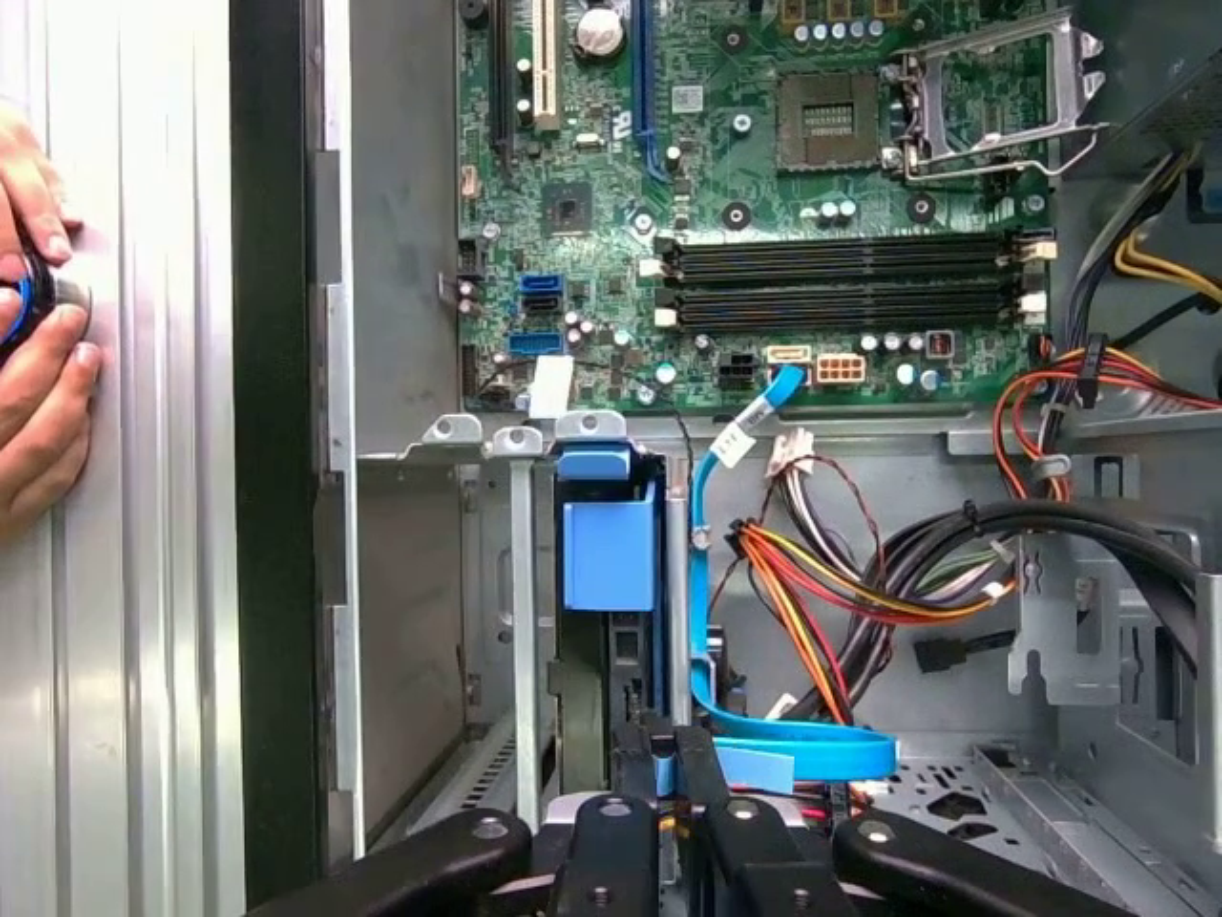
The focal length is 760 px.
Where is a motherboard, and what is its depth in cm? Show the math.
Pixel: (707, 201)
Edges: (459, 206), (1051, 206)
Size in pixels = 1051 - 459 = 592 px
Physical size ≈ 24.3 cm
Distance = focal length · physical size / size in pixels = 760 · 24.3 / 592 = 31.2 cm
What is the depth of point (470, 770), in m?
0.269
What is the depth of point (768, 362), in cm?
30.7
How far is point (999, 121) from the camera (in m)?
0.300
